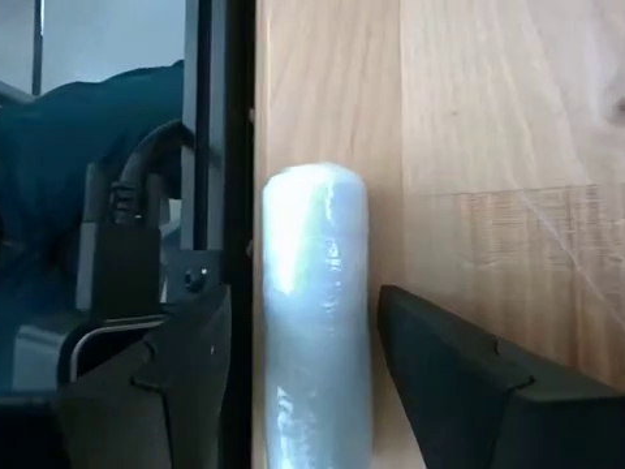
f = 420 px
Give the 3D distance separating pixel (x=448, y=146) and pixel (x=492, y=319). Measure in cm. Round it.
4
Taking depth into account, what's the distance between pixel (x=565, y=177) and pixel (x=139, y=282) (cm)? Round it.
10
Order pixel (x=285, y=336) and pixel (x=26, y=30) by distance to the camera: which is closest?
pixel (x=285, y=336)
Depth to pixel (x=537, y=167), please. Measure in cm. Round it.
10
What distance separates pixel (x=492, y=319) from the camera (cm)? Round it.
10
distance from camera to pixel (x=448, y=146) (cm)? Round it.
10
